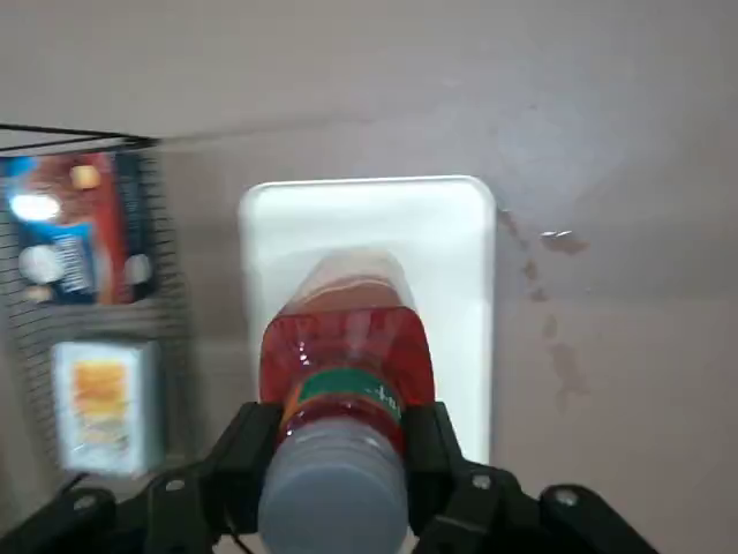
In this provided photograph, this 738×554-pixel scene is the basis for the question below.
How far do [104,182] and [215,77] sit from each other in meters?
0.152

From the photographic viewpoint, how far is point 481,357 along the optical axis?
0.488 metres

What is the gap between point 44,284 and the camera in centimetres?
45.4

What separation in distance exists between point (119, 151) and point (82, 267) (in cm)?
12.3

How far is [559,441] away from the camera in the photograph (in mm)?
500

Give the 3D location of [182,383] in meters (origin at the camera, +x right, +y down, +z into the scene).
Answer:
(-0.226, 0.121, 0.528)

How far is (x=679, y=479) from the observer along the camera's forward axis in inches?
19.58

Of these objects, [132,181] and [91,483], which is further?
[91,483]

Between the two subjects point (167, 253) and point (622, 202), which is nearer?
point (622, 202)

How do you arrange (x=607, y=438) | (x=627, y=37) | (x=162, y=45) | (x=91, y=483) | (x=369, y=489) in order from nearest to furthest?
(x=369, y=489), (x=627, y=37), (x=162, y=45), (x=607, y=438), (x=91, y=483)

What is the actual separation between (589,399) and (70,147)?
2.065ft

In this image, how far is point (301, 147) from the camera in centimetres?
45.9

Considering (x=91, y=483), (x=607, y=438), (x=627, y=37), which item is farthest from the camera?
(x=91, y=483)

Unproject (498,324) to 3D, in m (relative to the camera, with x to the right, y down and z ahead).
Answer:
(0.136, 0.046, 0.479)

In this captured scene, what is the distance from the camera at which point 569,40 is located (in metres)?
0.417

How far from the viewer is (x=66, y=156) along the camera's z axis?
0.426 meters

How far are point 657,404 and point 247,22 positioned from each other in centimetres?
58.7

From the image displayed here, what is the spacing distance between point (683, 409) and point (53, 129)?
747mm

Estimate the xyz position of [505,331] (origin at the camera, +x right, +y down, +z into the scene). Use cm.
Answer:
(14.3, 5.4, 48.0)

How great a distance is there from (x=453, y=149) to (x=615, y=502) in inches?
17.33

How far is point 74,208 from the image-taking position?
0.435m

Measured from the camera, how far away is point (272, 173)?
467mm

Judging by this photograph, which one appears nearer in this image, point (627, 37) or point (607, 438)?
point (627, 37)
